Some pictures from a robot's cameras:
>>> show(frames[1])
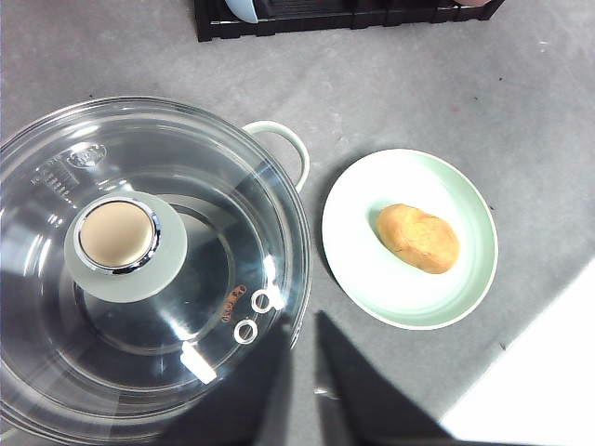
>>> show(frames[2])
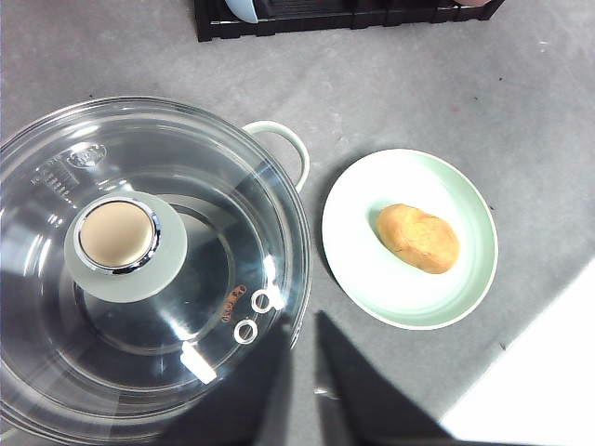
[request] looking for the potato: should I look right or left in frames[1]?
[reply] right
